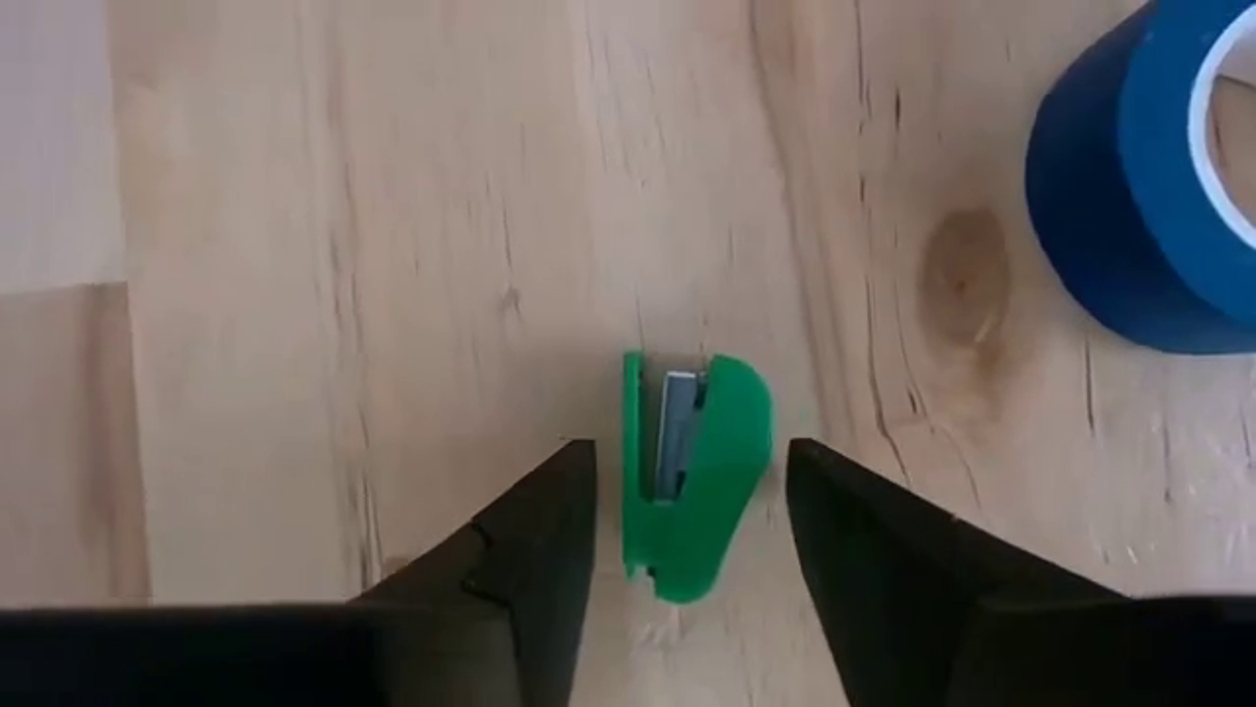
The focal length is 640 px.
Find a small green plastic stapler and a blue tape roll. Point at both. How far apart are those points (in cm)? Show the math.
Small green plastic stapler: at (697, 472), depth ≈ 10.5 cm
Blue tape roll: at (1158, 179), depth ≈ 9.1 cm
Offset in the image plane ≈ 7.9 cm
Depth offset = 10.5 - 9.1 = 1.4 cm
Straight-line distance = √(offset in the image plane² + depth offset²) = √(7.9² + 1.4²) = 8.0 cm
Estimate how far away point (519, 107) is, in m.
0.118
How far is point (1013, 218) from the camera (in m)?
0.115
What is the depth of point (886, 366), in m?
0.114
